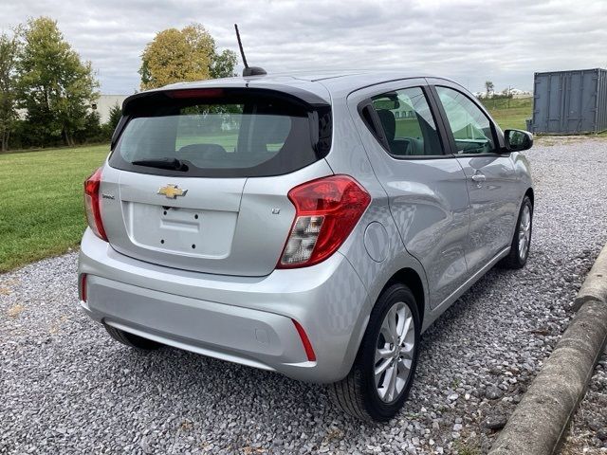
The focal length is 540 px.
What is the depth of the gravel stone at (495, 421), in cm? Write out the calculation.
Edge pixels: (484, 422), (506, 422)
Real size ≈ 10.8 cm
Apparent size = 506 − 484 = 22 px
Distance from the camera = focal length × real size ÷ apparent size = 540 × 10.8 ÷ 22 = 265.1 cm
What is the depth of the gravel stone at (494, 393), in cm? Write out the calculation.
Edge pixels: (484, 392), (502, 392)
Real size ≈ 9.8 cm
Apparent size = 502 − 484 = 18 px
Distance from the camera = focal length × real size ÷ apparent size = 540 × 9.8 ÷ 18 = 294.0 cm
